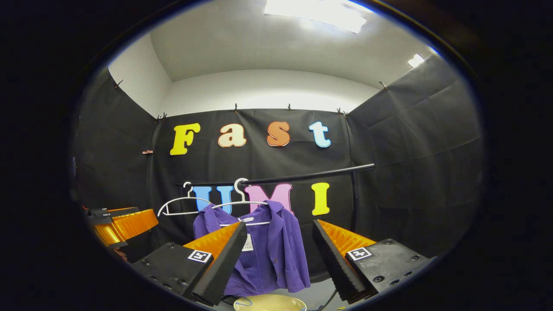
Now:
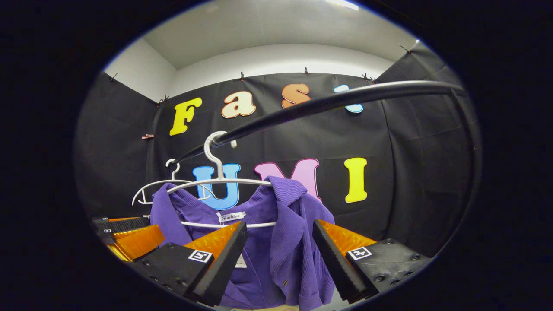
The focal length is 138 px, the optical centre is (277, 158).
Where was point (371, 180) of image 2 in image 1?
[333, 199]
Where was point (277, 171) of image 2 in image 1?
[261, 192]
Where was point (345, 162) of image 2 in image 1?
[312, 186]
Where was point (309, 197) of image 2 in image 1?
[286, 211]
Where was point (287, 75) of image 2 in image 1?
[272, 111]
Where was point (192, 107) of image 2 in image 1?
[191, 131]
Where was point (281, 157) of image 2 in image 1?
[264, 181]
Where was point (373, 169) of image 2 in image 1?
[335, 190]
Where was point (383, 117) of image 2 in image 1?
[347, 149]
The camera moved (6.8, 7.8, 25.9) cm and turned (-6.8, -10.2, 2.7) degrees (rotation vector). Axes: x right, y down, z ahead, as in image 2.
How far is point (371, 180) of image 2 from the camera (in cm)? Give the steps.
In image 1: (333, 199)
Lens distortion: too large to triangulate
Estimated depth ≈ 67.7 cm
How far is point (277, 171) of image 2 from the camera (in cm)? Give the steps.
In image 1: (261, 192)
Lens distortion: small
Corrected for the turn = (261, 192) rotated by (6.8, 10.2, -2.7) degrees = (287, 175)
Disparity in x = 287 − 277 = 10 px
Pixels from centre = 287 − 277 = 10 px
Depth = (focal length × move right − pixels from centre × move ahead) / disparity = (138 × 6.8 − 10 × 25.9) / 10 = (938.4 − 259) / 10 = 679.4 / 10 = 67.9 cm
